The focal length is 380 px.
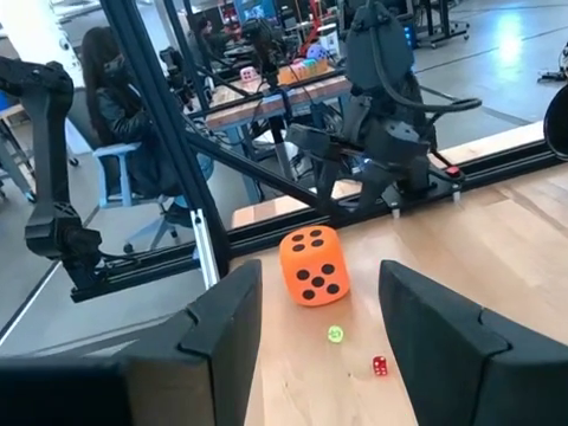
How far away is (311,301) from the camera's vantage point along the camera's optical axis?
0.509 meters

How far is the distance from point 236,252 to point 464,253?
0.367 meters

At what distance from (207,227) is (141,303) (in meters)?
1.694

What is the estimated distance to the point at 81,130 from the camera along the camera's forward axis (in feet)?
7.182

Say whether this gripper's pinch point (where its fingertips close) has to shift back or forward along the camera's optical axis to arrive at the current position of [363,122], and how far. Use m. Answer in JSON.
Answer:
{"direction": "forward", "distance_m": 0.345}

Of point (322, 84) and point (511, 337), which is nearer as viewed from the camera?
point (511, 337)

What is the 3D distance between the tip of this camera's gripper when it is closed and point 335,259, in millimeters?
385

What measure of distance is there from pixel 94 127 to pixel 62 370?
2.384 meters

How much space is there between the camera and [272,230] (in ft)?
2.327

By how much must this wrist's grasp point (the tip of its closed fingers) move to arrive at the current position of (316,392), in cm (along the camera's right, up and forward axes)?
(2.2, -17.2, 29.7)

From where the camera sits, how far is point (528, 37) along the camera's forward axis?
4.630 metres

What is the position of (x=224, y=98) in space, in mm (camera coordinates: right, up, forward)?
(-323, 618, 2083)

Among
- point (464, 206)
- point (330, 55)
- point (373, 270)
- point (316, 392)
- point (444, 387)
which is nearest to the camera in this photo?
point (444, 387)

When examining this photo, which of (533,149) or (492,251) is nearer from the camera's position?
(492,251)

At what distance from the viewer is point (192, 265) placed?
0.680m

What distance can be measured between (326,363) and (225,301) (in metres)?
0.392

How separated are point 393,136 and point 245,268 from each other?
0.381m

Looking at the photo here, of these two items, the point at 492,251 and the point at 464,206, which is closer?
the point at 492,251

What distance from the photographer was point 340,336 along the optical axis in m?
0.459

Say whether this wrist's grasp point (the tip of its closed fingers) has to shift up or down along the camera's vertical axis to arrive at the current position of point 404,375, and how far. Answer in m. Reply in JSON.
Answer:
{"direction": "down", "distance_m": 0.021}

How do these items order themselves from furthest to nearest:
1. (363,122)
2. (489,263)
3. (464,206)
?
1. (464,206)
2. (489,263)
3. (363,122)

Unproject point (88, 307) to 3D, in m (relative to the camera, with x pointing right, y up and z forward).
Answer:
(-1.133, -0.544, 2.238)

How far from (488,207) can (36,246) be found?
74.7cm

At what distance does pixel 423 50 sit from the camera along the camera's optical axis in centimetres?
540.4

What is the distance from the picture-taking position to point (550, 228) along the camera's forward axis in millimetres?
520

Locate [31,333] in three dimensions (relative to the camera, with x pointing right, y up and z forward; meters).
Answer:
(-1.418, -0.674, 2.172)

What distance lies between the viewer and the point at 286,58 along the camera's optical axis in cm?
207.4
